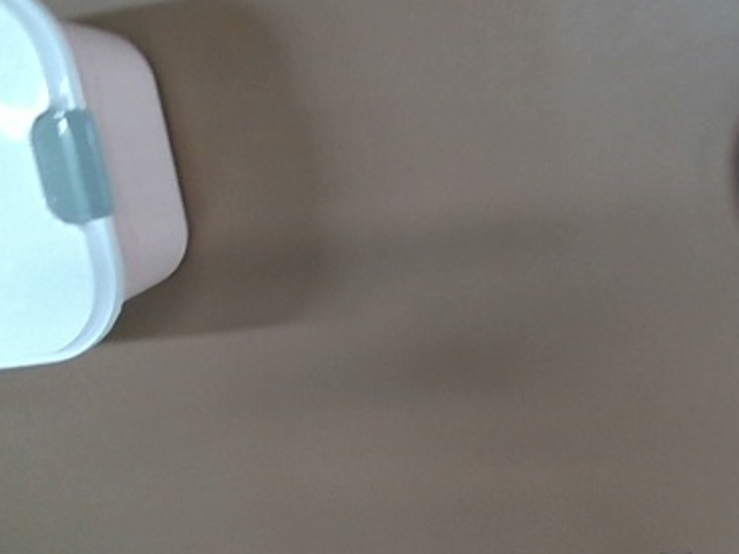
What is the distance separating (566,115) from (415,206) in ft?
0.428

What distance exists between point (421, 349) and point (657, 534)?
0.779 ft

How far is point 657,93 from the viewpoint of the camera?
51.8cm

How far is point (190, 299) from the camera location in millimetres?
668

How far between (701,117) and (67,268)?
1.393ft

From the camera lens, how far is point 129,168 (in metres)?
0.557

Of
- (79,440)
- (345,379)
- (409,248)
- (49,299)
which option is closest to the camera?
(49,299)

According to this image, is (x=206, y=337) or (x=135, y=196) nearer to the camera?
(x=135, y=196)

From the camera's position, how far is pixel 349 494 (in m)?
0.663

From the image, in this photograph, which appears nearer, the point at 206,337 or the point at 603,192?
the point at 603,192

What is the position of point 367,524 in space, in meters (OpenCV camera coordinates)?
(-0.001, 0.211, 0.665)

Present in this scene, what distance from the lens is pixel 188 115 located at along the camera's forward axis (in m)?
0.631

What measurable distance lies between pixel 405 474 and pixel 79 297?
0.947 ft

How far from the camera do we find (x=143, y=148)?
0.583 m

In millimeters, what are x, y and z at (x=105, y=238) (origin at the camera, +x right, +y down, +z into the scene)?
(-159, -23, 501)

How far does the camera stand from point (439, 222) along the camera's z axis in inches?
23.10

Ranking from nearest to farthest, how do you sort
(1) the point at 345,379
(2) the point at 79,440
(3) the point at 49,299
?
(3) the point at 49,299 < (1) the point at 345,379 < (2) the point at 79,440

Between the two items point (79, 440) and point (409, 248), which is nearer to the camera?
point (409, 248)

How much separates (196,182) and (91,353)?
0.614ft

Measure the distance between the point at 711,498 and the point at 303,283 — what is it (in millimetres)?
361

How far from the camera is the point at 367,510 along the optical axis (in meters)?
0.661

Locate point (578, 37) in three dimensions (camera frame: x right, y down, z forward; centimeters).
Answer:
(14.5, -16.6, 52.6)

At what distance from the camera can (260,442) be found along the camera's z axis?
0.678 meters
